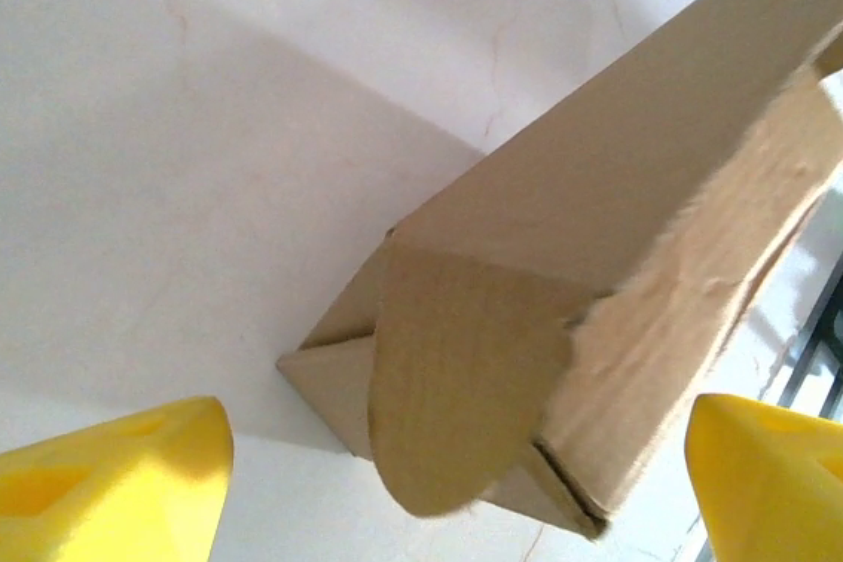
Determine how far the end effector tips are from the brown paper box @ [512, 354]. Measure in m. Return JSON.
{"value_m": 0.023}

